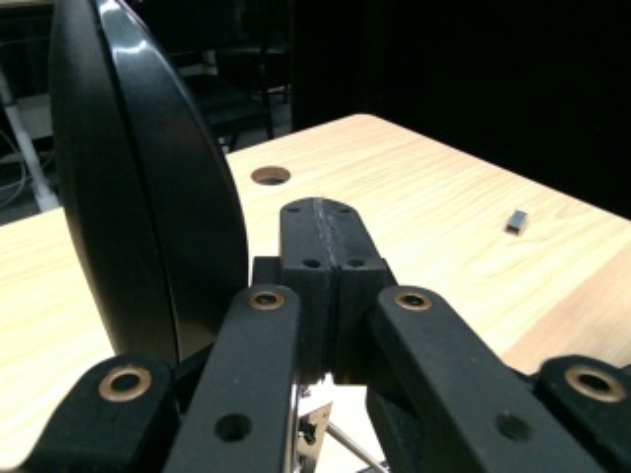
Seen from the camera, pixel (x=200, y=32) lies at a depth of 116.6cm.
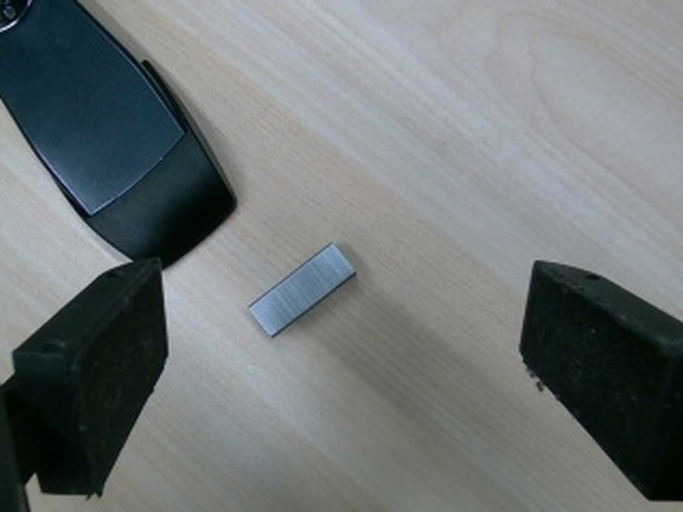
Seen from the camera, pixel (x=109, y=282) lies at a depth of 8.0cm.
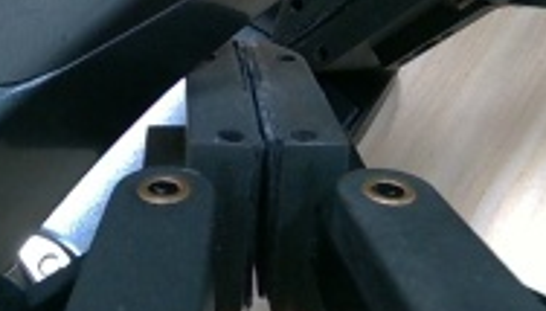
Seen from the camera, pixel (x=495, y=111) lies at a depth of 17.3cm.
